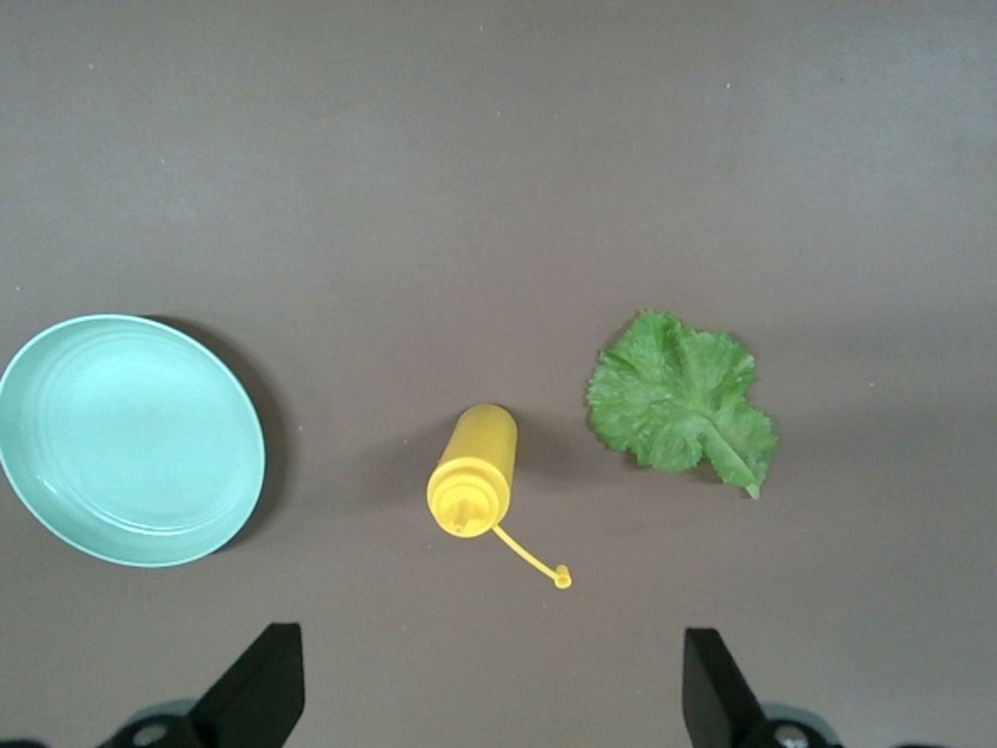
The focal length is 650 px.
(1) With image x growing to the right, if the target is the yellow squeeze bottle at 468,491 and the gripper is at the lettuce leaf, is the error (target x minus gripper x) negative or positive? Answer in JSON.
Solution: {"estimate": "negative"}
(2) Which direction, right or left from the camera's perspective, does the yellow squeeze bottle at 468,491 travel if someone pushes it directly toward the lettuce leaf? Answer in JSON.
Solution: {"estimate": "right"}
